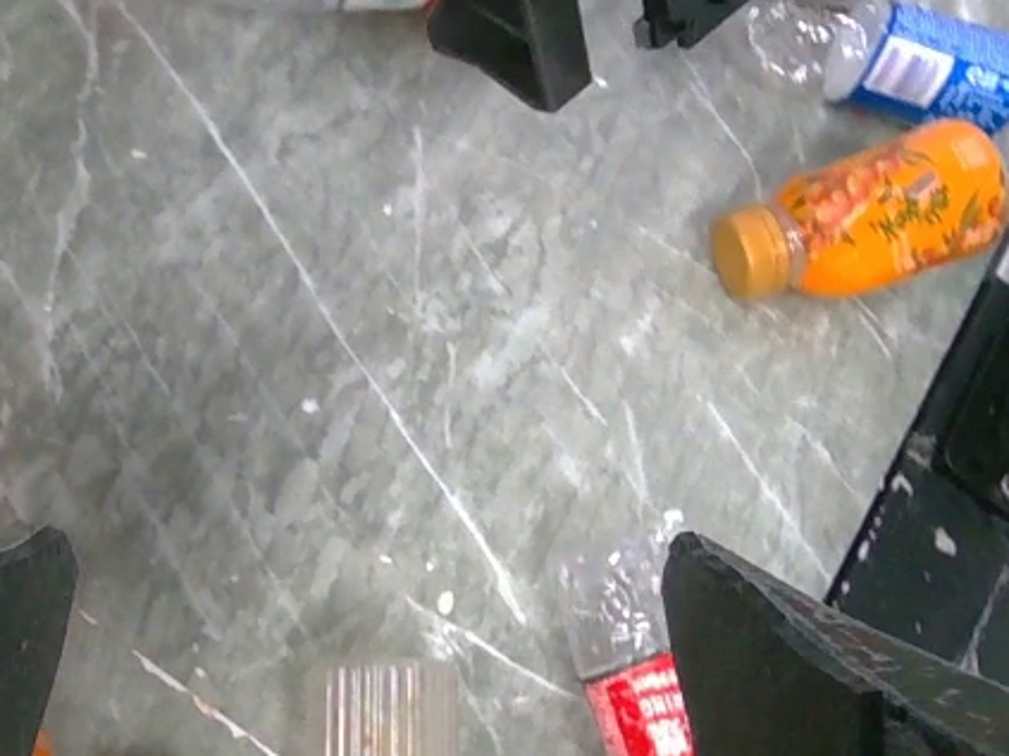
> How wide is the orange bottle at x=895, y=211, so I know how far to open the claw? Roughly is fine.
57 mm
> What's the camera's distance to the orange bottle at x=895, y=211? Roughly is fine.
433 mm
